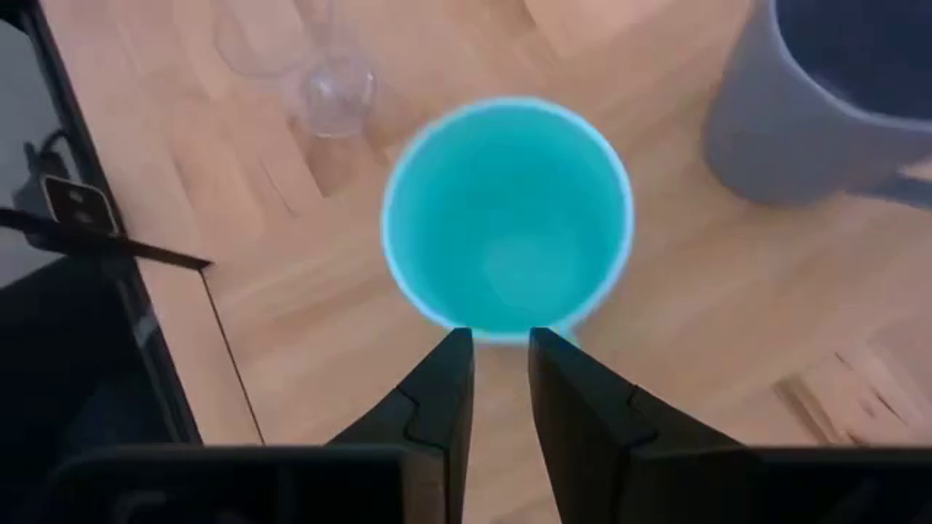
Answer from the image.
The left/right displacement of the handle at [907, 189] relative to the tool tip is 6 in right.
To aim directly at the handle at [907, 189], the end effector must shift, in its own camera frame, up.
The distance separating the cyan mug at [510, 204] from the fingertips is 5 in.
